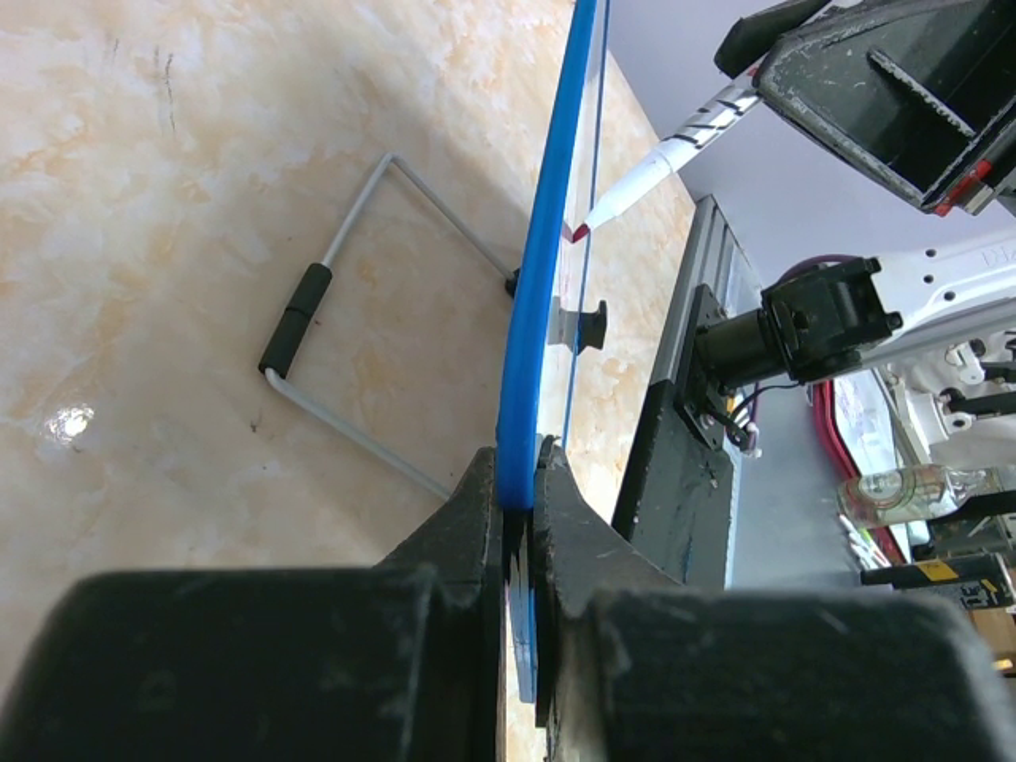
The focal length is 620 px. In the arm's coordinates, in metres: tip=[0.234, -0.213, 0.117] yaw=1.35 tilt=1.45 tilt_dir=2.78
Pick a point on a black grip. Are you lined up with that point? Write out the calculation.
Black grip: at (308, 294)
Where the gripper would land, going straight down: (287, 543)
Offset right in the image ~ -0.015 m, ignoring height (the point only appears right of the landing spot because of the viewpoint)
Offset up in the image ~ 0.097 m
Image right, in the arm's axes = (cos(yaw), sin(yaw)) = (cos(1.35), sin(1.35)) = (0.219, 0.976)
Image up, in the arm's axes = (-sin(yaw), cos(yaw)) = (-0.976, 0.219)
Move = offset right * image right + offset up * image up = -0.015 * (0.219, 0.976) + 0.097 * (-0.976, 0.219) = (-0.098, 0.007) m
Target = tip + move = (0.234, -0.213) + (-0.098, 0.007) = (0.136, -0.206) m
Distance to move = sqrt((-0.098)**2 + 0.007**2) = 0.098 m
Lined up (within 0.02 m)? 0.098 >= 0.02, so no
